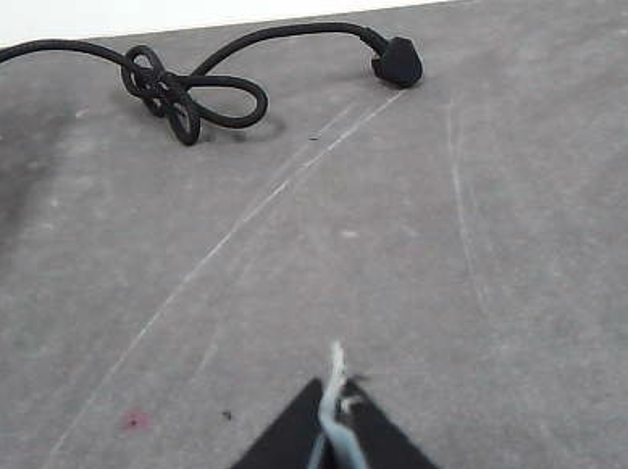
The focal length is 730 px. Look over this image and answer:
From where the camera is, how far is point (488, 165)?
1.417 feet

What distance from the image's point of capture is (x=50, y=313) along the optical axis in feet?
1.133

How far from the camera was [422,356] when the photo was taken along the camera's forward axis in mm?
298

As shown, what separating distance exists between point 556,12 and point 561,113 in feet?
0.740

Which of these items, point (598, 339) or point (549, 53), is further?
point (549, 53)

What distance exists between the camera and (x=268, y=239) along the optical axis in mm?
384

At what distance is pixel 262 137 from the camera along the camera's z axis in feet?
1.606

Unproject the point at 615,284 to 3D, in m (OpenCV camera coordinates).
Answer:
(0.137, 0.023, 0.327)

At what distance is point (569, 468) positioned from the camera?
24.7 cm

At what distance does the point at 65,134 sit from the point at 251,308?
10.11 inches

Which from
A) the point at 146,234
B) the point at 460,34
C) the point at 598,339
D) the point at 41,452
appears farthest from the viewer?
the point at 460,34

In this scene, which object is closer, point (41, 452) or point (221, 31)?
point (41, 452)

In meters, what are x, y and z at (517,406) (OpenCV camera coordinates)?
(0.077, 0.065, 0.271)

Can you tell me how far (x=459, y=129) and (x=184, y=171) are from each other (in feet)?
0.587

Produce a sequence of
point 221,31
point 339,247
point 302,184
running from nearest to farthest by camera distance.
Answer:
point 339,247 → point 302,184 → point 221,31

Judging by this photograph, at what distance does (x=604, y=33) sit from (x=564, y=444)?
17.66 inches

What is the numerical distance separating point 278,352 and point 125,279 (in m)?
0.100

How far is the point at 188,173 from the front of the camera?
0.454 metres

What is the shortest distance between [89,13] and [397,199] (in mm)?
424

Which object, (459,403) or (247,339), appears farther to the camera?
(247,339)

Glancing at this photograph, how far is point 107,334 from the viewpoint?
32.9cm

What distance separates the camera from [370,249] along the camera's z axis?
36.8 centimetres

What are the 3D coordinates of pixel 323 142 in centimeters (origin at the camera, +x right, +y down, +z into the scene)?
(0.6, -6.0, 47.7)
